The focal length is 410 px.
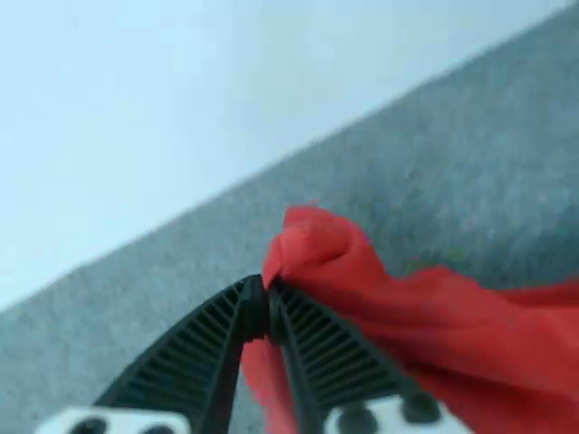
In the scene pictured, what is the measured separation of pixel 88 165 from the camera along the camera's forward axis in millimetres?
360

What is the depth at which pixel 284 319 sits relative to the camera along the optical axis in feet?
0.36

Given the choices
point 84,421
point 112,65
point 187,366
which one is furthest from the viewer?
point 112,65

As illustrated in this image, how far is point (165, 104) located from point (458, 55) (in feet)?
1.01

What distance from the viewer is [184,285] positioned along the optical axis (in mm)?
389

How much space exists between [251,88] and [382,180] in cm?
15.2

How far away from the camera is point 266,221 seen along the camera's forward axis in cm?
40.6

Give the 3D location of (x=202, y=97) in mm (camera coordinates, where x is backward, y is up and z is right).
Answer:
(-357, 106, -75)

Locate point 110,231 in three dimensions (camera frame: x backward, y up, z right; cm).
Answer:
(-41.9, -1.3, -18.1)

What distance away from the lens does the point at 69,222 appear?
0.39 meters

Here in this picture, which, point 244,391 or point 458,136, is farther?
point 458,136

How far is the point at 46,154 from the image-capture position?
336mm

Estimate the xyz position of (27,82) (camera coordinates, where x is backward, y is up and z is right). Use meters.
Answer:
(-0.290, 0.096, -0.185)

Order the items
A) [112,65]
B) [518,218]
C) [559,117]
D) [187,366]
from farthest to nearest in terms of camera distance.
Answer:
1. [559,117]
2. [518,218]
3. [112,65]
4. [187,366]

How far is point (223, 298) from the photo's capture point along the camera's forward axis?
0.388ft

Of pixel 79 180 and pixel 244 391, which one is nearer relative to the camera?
pixel 244 391

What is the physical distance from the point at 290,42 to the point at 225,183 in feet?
0.51

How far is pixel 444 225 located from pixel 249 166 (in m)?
0.20

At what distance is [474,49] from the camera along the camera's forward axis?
0.44 meters

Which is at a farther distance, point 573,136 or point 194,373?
point 573,136

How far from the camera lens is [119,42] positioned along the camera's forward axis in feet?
0.97

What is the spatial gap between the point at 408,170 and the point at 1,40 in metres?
0.34

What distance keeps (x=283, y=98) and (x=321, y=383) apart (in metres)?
0.34
